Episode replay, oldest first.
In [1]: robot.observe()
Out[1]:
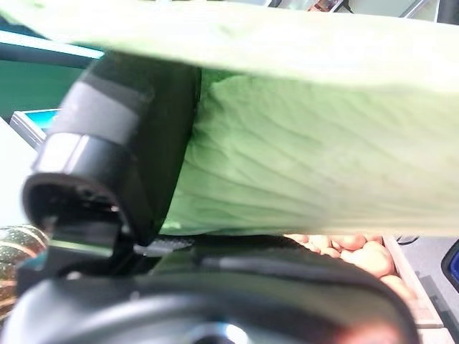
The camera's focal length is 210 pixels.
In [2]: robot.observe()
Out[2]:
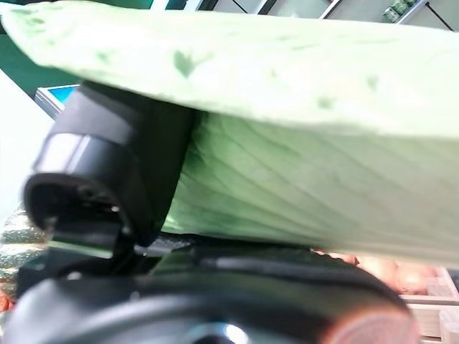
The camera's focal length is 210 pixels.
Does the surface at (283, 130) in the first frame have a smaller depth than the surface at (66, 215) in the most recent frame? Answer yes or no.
no
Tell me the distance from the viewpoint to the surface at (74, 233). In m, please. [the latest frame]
0.056
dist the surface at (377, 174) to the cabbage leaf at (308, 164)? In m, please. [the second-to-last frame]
0.026
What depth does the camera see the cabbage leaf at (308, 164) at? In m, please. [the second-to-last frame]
0.083
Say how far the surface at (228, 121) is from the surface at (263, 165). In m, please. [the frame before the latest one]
0.023
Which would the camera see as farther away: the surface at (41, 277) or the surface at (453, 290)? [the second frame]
surface at (453, 290)
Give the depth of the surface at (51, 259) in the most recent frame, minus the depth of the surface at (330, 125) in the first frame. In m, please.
-0.030
